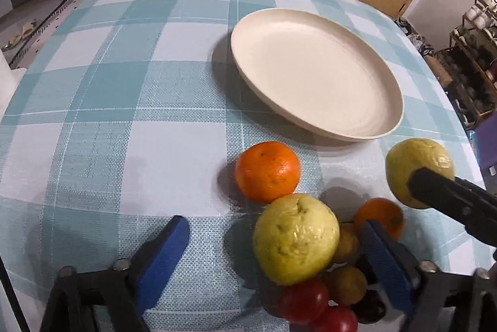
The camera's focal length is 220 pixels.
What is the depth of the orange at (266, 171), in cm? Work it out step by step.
True size ≈ 4.6 cm
Edges: (237, 185), (297, 158)
Size in pixels = √((297 − 237)² + (185 − 158)²) = 66 px
Distance = focal length × true size ÷ size in pixels = 220 × 4.6 ÷ 66 = 15.3 cm
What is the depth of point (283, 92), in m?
0.226
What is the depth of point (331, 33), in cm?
29.8
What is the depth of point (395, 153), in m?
0.149
